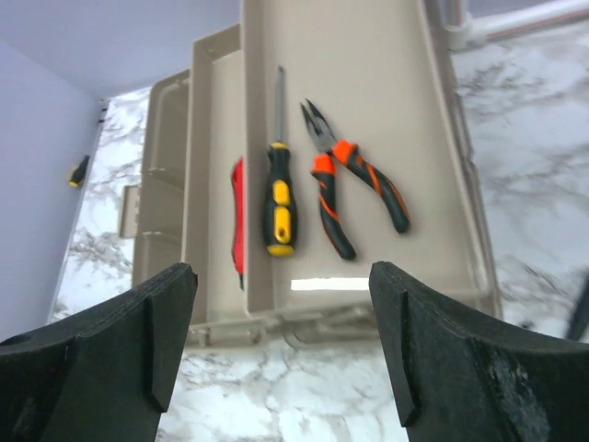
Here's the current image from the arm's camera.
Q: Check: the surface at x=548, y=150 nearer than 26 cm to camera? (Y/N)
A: N
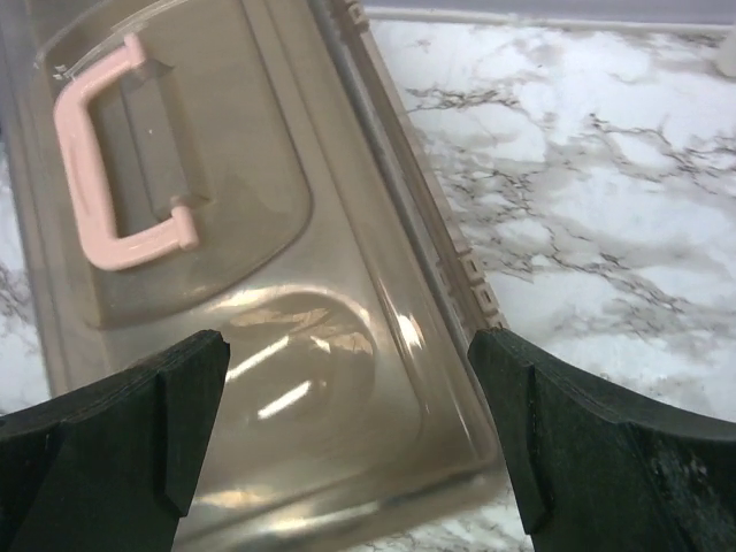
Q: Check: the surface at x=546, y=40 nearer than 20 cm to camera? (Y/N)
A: N
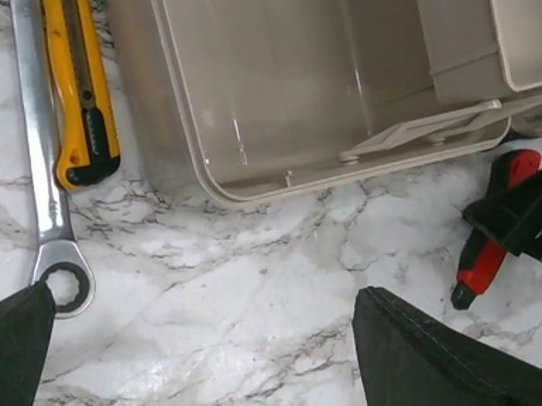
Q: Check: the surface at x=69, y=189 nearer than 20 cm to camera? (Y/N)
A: N
